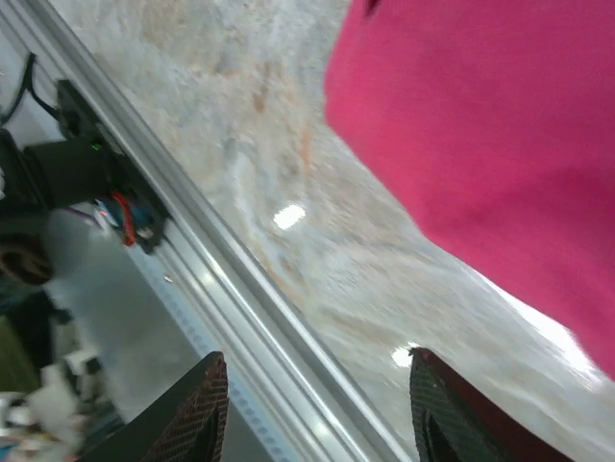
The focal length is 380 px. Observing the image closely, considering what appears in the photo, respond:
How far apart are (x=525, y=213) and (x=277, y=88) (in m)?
0.145

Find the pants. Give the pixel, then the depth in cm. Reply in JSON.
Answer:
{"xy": [489, 115], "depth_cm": 14.5}

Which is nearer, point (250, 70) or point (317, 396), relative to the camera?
point (250, 70)

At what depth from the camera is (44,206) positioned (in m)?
0.320

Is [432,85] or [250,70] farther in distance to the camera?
[250,70]

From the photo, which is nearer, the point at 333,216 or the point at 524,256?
the point at 524,256

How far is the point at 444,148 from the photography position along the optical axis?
0.159 m

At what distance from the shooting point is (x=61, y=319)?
721 mm

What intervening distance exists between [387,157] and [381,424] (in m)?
0.177

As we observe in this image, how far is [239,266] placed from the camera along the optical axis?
0.297 metres

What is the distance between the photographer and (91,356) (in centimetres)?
70.1

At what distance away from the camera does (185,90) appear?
270 millimetres

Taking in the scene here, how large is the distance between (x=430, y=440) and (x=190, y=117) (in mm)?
261

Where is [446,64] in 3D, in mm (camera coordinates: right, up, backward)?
(54, 67, -150)

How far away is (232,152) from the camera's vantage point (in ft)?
0.848

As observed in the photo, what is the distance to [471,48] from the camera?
14.2 cm

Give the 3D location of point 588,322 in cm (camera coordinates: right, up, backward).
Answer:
(10.6, -3.5, -14.3)

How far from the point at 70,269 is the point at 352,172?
0.598 meters
